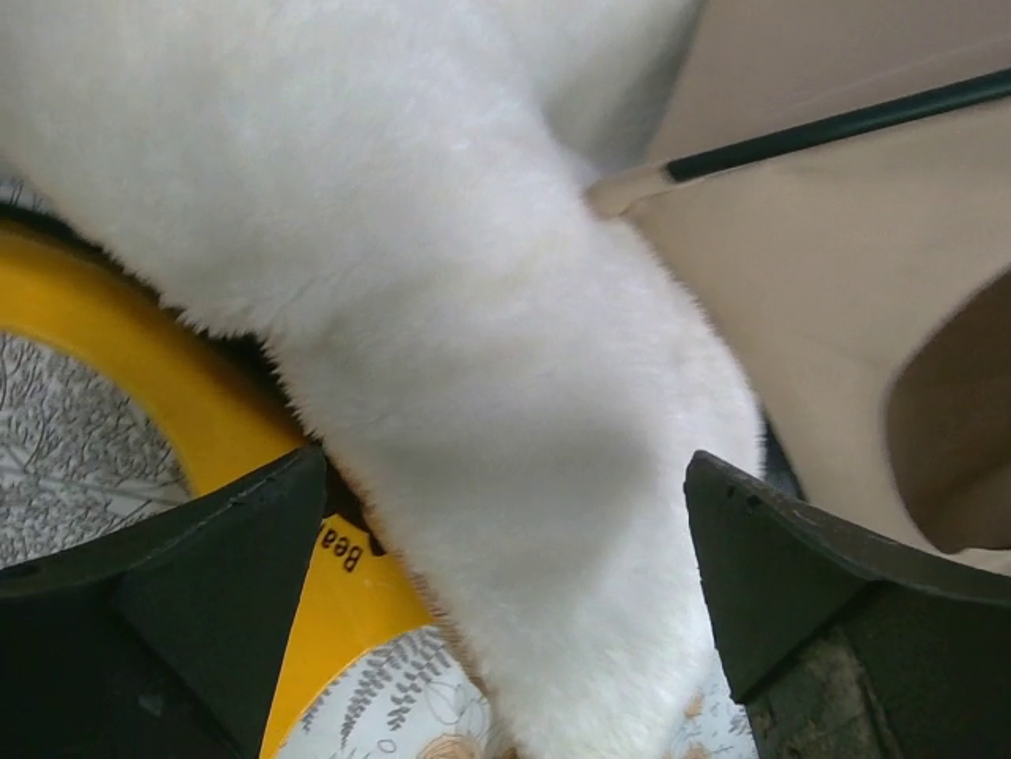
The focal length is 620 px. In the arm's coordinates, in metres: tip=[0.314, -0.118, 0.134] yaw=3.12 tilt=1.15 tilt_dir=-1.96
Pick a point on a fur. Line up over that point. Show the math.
Fur: at (342, 181)
Where the gripper would land: (457, 466)
Offset right in the image ≈ -0.037 m
Offset up in the image ≈ 0.067 m
Image right, in the arm's axes = (cos(yaw), sin(yaw)) = (cos(3.12), sin(3.12)) = (-1.000, 0.022)
Image up, in the arm's axes = (-sin(yaw), cos(yaw)) = (-0.022, -1.000)
Move = offset right × image right + offset up × image up = -0.037 × (-1.000, 0.022) + 0.067 × (-0.022, -1.000) = (0.036, -0.068) m
Target = tip + move = (0.314, -0.118) + (0.036, -0.068) = (0.350, -0.186) m
Length of the move = √(0.036² + (-0.068)²) = 0.077 m
Lined up to begin with (within 0.02 m)? 0.077 ≥ 0.02, so no
